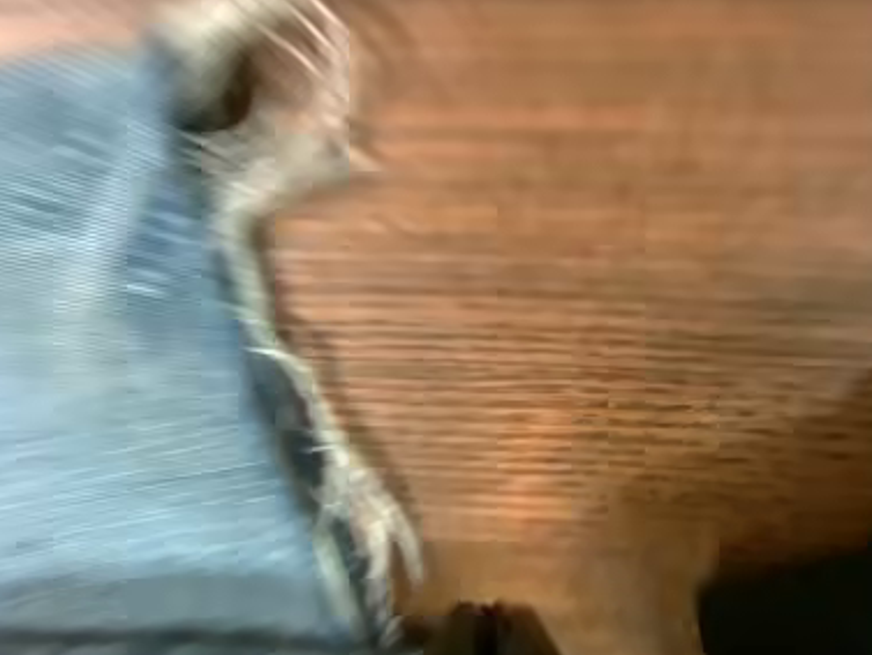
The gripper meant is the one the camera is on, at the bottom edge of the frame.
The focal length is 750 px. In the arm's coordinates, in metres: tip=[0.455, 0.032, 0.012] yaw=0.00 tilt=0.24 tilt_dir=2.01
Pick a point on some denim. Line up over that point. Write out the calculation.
Denim: at (38, 477)
Where the gripper would land: (504, 563)
Gap right in the picture ≈ -0.078 m
Gap up in the picture ≈ 0.010 m
Picture right, in the arm's axes = (cos(yaw), sin(yaw)) = (cos(0.00), sin(0.00)) = (1.000, 0.000)
Picture up, in the arm's axes = (-sin(yaw), cos(yaw)) = (0.000, 1.000)
Move = gap right · picture right + gap up · picture up = -0.078 · (1.000, 0.000) + 0.010 · (0.000, 1.000) = (-0.078, 0.010) m
Goal = tip + move = (0.455, 0.032) + (-0.078, 0.010) = (0.377, 0.042) m
Length of the move = √((-0.078)² + 0.010²) = 0.079 m
Lined up to begin with (within 0.02 m)? 0.079 ≥ 0.02, so no
